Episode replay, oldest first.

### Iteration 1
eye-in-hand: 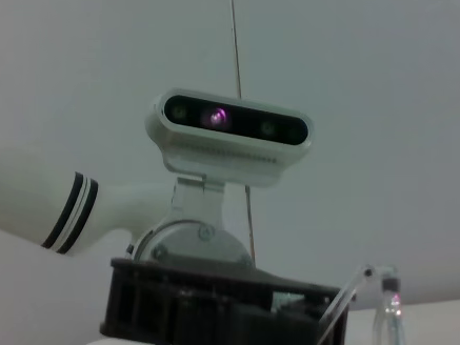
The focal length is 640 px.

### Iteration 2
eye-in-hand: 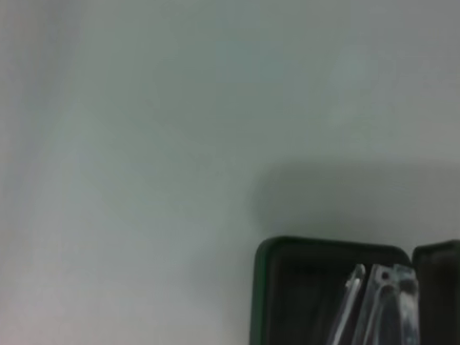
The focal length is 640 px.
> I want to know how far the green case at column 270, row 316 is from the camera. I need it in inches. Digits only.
10.8
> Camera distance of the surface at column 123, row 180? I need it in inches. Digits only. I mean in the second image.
11.0
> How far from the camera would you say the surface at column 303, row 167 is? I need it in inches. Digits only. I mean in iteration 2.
12.0
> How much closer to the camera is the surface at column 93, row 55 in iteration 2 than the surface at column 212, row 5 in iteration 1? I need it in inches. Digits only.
17.3
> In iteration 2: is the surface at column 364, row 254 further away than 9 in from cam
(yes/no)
Yes.
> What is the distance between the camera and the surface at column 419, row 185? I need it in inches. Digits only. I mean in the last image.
12.6
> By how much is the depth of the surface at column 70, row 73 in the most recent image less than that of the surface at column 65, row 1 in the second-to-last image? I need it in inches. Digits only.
16.8
